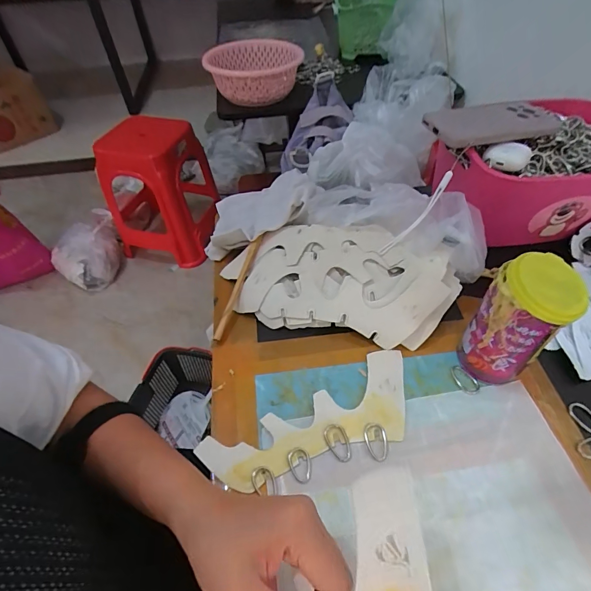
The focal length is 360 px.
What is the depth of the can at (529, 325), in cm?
34.2
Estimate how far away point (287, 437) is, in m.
0.346
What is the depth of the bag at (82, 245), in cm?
148.7
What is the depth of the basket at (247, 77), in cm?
83.1
